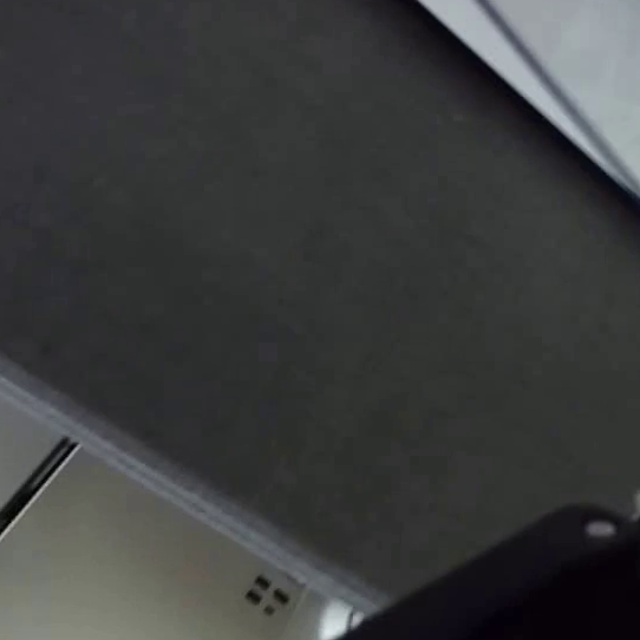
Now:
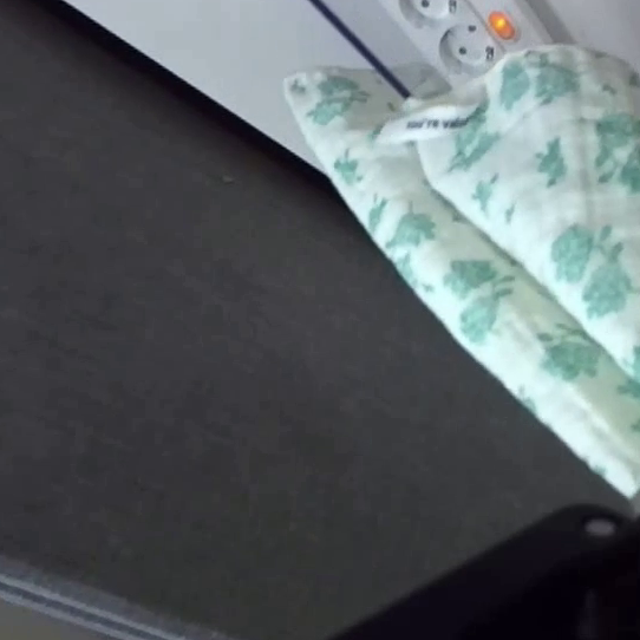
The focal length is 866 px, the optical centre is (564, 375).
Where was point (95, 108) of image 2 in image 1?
[348, 31]
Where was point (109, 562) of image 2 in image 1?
[270, 490]
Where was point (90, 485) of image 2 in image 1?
[268, 412]
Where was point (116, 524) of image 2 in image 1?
[284, 454]
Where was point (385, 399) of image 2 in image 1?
[571, 370]
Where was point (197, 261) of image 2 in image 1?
[414, 200]
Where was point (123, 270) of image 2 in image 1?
[341, 201]
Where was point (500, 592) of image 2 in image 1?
on the gripper
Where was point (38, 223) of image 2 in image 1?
[272, 144]
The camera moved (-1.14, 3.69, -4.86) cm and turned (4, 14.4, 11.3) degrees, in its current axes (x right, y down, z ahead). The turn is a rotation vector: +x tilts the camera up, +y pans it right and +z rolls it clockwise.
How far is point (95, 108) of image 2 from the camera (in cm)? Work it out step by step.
Same point in image 1: (348, 31)
Lens distortion: small
With the camera's turn undone = (348, 31) rotated by (-4, -14.4, -11.3) degrees = (40, 140)
Parallax in x = 40 - 95 = -55 px
Pixels from centre = 40 - 564 = -524 px
Depth = (focal length * move right - pixels from centre * move ahead) / parallax = (866 * (-1.14) - (-524) * (-4.86)) / (-55) = (-987.24 - 2546.64) / (-55) = -3533.88 / (-55) = 64.3 cm
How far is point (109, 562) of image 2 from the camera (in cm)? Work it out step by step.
Same point in image 1: (270, 490)
Lens distortion: small
With the camera's turn undone = (270, 490) rotated by (-4, -14.4, -11.3) degrees = (34, 658)
Parallax in y = 658 - 562 = 96 px
Pixels from centre = 658 - 375 = 283 px
Depth = (focal length * move down - pixels from centre * move ahead) / parallax = (866 * 3.69 - 283 * (-4.86)) / 96 = (3195.54 - (-1375.38)) / 96 = 4570.92 / 96 = 47.6 cm
